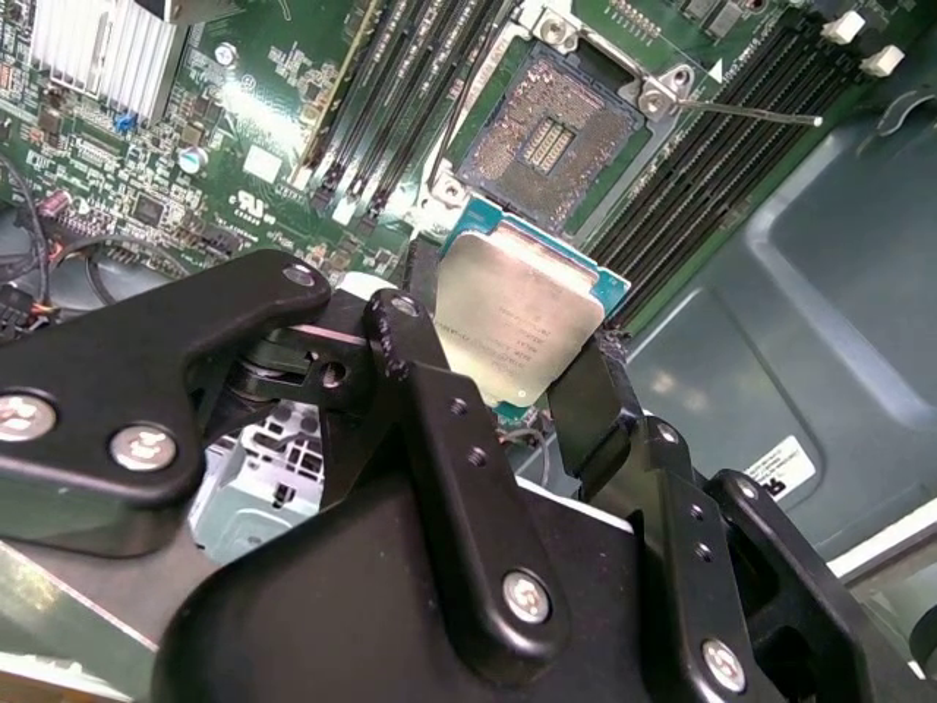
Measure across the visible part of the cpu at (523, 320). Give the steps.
Actual span ≈ 4.2 cm
Edges: (437, 268), (577, 353)
Span in pixels = √((577 − 437)² + (353 − 268)²) = 164 px
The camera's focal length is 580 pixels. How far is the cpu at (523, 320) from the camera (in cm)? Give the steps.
Depth = focal length × actual span ÷ span in pixels = 580 × 4.2 ÷ 164 = 14.9 cm
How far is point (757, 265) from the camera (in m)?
0.23
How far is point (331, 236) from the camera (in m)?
0.26
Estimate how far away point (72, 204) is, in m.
0.25
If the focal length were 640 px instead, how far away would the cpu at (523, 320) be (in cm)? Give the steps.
Depth = focal length × actual span ÷ span in pixels = 640 × 4.2 ÷ 164 = 16.4 cm
